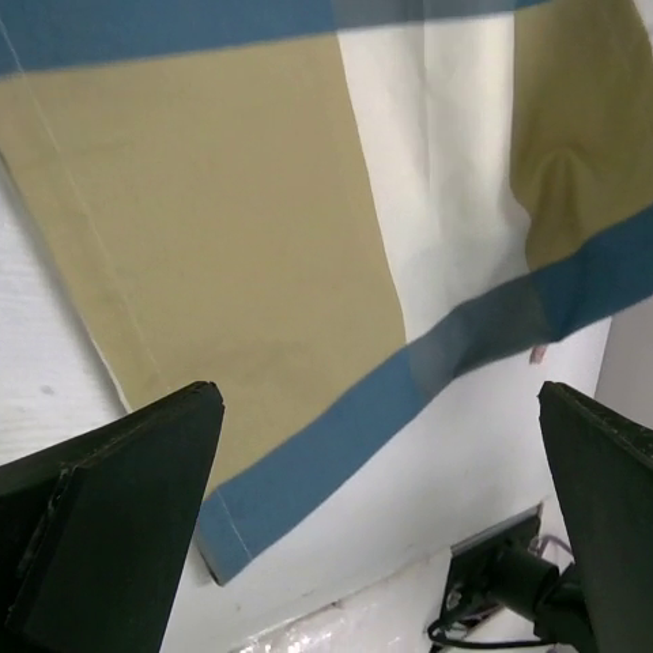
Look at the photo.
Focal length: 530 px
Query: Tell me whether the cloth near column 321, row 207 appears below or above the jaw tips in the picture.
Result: above
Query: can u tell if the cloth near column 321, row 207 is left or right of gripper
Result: left
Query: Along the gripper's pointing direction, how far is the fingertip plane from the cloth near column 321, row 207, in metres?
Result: ~0.155 m
